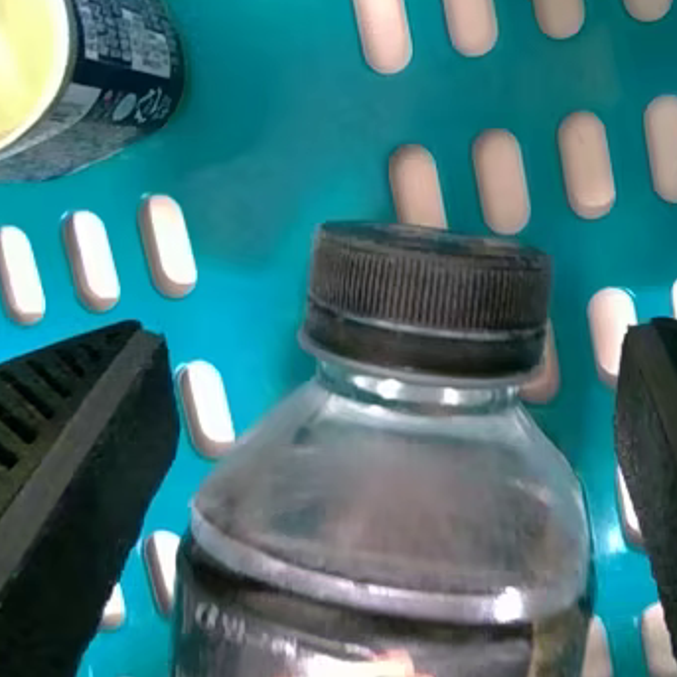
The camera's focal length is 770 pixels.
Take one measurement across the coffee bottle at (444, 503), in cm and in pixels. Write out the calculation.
Actual size ≈ 6.2 cm
Edge pixels: (202, 485), (587, 514)
Apparent size = √((587 − 202)² + (514 − 485)²) = 386 px
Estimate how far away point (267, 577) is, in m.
0.105
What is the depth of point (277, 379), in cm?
17.2
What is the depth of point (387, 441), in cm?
11.4
